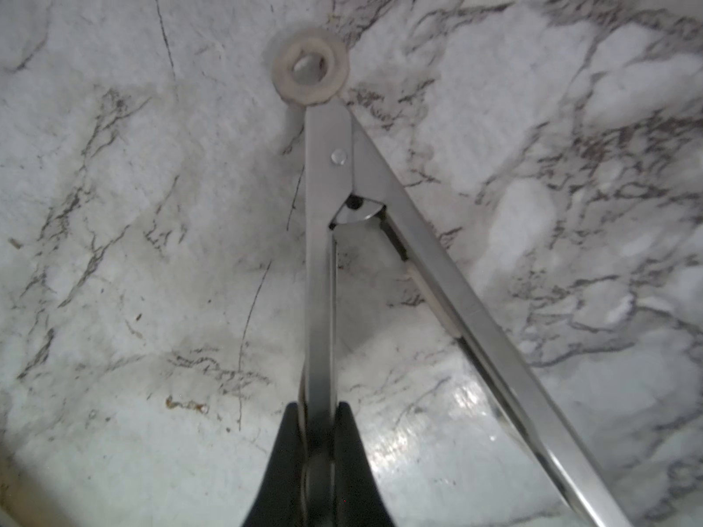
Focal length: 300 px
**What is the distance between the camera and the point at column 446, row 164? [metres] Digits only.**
0.103

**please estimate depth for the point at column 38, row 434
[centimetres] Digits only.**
12.3

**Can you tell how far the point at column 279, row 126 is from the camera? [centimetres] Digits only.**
10.1

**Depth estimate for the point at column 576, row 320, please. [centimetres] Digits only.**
11.1

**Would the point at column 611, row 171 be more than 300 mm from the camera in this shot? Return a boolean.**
False

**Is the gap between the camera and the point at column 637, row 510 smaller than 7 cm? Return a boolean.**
False

